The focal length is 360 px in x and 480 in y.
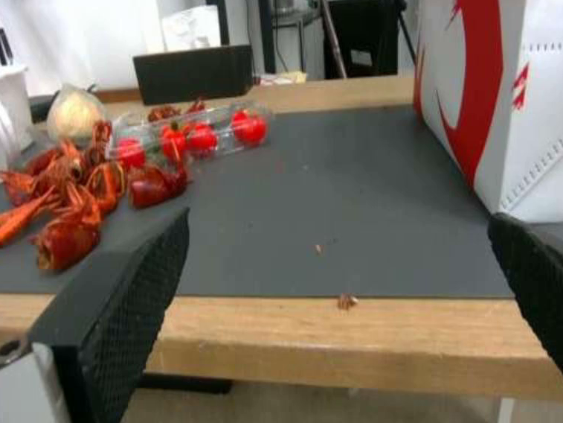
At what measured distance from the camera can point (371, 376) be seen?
0.647 feet

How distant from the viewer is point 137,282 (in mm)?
89

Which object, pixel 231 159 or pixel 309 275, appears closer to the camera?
pixel 309 275

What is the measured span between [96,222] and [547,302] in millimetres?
319

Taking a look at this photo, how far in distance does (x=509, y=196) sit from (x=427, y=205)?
0.215ft

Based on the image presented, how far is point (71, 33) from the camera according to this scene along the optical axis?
887 mm

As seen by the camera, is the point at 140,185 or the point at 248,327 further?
the point at 140,185

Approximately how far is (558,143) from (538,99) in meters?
0.030

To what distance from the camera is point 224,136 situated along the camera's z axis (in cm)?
47.1

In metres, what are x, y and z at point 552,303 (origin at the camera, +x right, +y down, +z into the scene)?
(0.069, 0.018, 0.087)

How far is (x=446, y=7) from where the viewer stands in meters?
0.312

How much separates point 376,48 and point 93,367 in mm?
2435

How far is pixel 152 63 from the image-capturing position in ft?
2.516

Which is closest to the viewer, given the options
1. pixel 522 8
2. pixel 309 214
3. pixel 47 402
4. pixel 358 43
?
pixel 47 402

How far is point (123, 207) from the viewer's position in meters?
0.378

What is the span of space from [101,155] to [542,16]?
0.450 m

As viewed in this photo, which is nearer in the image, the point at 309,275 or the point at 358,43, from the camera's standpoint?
the point at 309,275

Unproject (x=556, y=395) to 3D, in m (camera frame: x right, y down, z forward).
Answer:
(0.138, 0.069, 0.170)

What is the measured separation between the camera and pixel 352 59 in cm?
239.9

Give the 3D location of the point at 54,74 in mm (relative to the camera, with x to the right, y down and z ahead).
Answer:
(-566, -257, 935)

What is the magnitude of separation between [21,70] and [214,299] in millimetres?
528

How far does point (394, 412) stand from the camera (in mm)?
1122

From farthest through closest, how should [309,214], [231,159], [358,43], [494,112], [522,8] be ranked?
[358,43] → [231,159] → [309,214] → [494,112] → [522,8]
